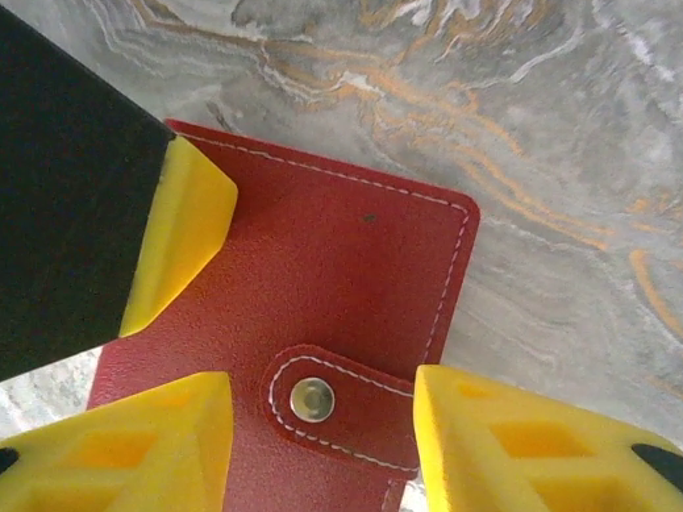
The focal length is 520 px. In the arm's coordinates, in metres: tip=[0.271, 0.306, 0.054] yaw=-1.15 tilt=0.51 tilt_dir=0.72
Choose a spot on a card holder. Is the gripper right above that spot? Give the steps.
Card holder: pixel (329, 263)
Spot straight below the gripper: (338, 363)
Offset right in the picture ≈ -0.001 m
Offset up in the picture ≈ 0.021 m
Picture right, in the arm's axes = (cos(yaw), sin(yaw)) = (cos(-1.15), sin(-1.15)) = (0.408, -0.913)
Picture up, in the arm's axes = (-sin(yaw), cos(yaw)) = (0.913, 0.408)
Move = offset right × picture right + offset up × picture up = -0.001 × (0.408, -0.913) + 0.021 × (0.913, 0.408) = (0.019, 0.009) m
Target = tip + move = (0.271, 0.306) + (0.019, 0.009) = (0.290, 0.315) m
Distance to move = √(0.019² + 0.009²) = 0.021 m
Lined up (within 0.02 m)? 0.021 ≥ 0.02, so no
